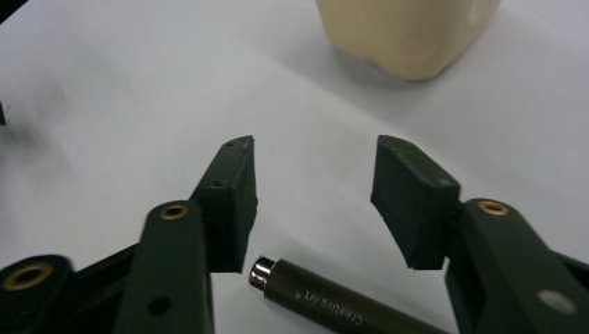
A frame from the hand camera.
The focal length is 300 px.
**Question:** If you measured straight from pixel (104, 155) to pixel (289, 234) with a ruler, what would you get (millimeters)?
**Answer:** 157 millimeters

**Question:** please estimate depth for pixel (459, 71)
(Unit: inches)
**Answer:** 6.6 inches

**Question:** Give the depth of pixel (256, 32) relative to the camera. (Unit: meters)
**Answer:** 0.227 meters

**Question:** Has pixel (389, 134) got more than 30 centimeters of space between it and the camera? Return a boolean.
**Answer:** false

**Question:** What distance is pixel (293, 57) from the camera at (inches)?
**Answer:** 8.1 inches

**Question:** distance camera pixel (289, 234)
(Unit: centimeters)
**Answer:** 15.9 centimeters

